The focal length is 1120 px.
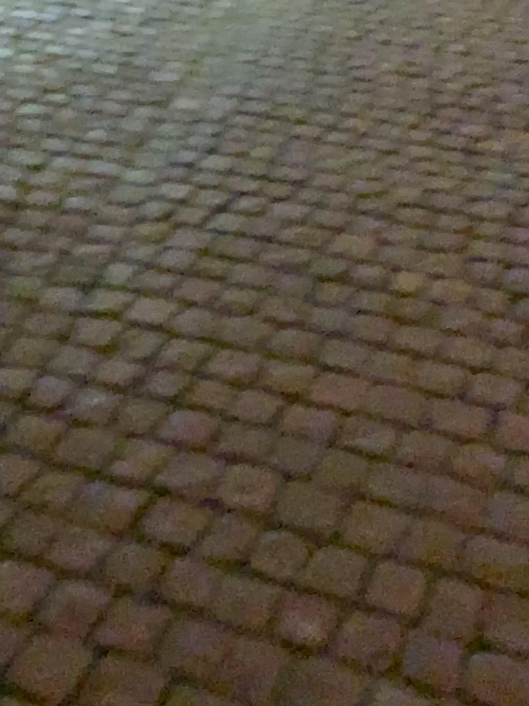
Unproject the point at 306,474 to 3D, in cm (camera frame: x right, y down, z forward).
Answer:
(7, 20, 193)

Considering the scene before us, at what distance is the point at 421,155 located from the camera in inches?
122

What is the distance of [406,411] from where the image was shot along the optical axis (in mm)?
2085

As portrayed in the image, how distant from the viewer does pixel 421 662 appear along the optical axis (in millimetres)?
1593

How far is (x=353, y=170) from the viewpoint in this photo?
9.83 ft

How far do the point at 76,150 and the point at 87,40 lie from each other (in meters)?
0.94

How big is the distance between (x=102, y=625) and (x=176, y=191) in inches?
57.3

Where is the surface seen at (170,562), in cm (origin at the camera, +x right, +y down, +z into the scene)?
(-14, 32, 174)

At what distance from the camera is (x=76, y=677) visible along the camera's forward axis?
1.56m

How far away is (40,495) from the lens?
6.13ft

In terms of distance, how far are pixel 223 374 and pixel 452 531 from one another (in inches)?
22.4

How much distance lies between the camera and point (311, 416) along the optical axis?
2065 millimetres

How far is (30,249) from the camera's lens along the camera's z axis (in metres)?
2.56

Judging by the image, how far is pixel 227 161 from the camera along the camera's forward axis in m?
3.03

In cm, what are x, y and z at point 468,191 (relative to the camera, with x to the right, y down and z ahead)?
(53, -42, 291)

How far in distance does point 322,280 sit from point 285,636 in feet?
3.36
